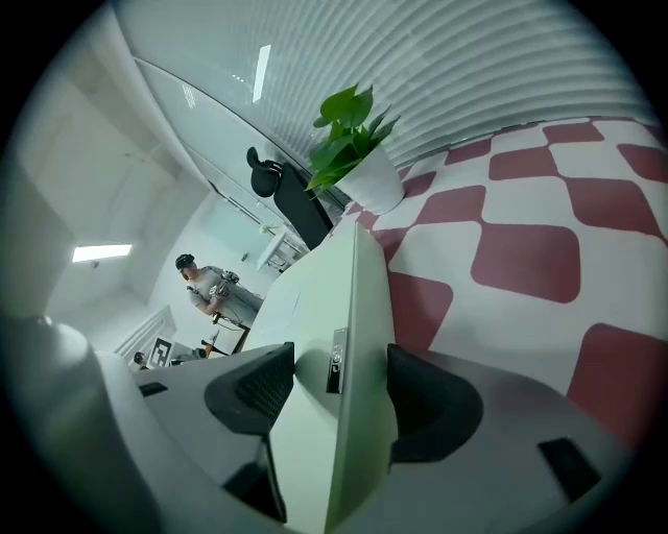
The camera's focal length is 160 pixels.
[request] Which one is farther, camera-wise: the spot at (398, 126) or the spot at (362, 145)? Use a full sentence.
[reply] Of the spot at (398, 126) and the spot at (362, 145), the more distant from the viewpoint is the spot at (398, 126).
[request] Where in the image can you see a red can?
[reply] This photo doesn't show any red can.
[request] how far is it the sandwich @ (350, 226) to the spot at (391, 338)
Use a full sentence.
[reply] The camera can't see the sandwich from here.
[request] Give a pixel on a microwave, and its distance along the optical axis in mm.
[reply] The camera can't see the microwave from here.
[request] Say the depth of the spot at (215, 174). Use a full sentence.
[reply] From the lens, the spot at (215, 174) is about 1575 mm away.
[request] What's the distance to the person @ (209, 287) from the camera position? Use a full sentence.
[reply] The distance between the lens and the person @ (209, 287) is 1228 mm.
